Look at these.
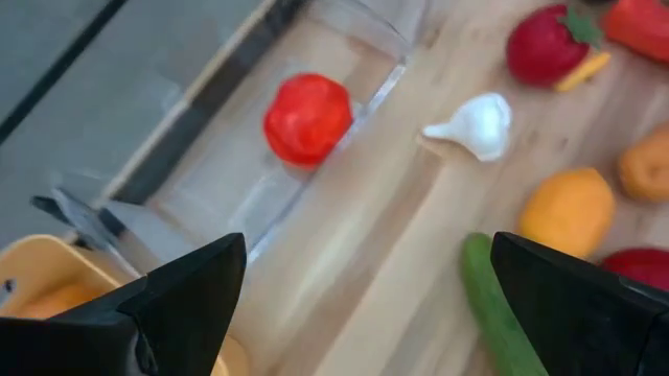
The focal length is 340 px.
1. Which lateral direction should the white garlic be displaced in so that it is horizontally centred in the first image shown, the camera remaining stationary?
left
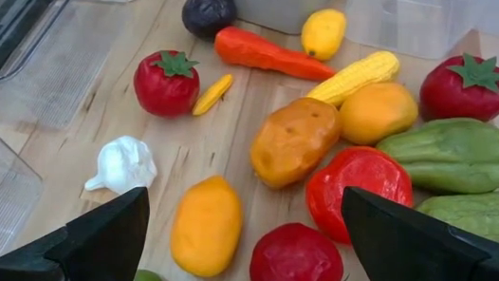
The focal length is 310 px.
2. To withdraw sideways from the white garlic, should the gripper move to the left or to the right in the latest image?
right
